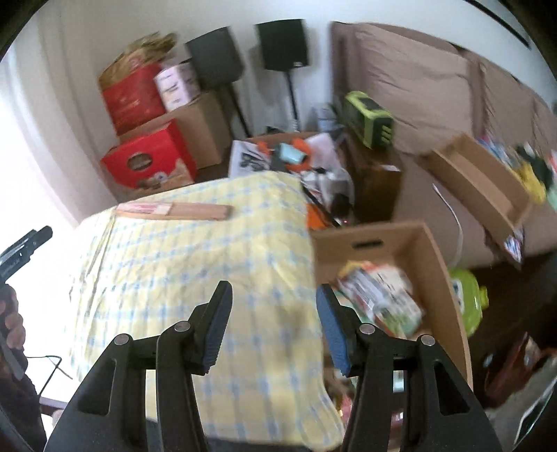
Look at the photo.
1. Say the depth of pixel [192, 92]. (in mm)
632 millimetres.
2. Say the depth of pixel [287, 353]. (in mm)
184 millimetres.
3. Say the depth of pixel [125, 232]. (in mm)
355 millimetres.
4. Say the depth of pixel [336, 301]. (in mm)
98 millimetres.
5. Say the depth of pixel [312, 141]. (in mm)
705 millimetres.
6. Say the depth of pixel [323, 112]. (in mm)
807 millimetres.
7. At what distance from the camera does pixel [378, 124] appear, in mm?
354 millimetres.
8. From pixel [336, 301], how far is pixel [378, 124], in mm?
401 millimetres.
